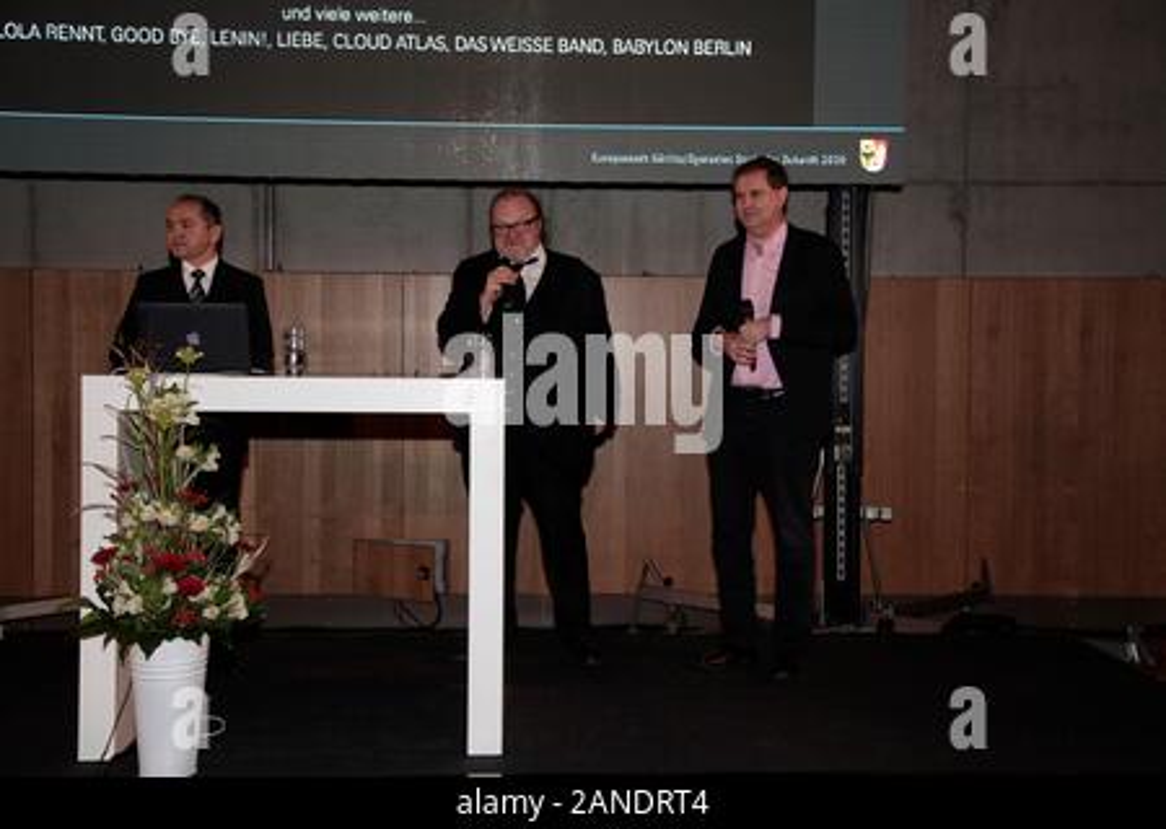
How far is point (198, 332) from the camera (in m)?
3.004
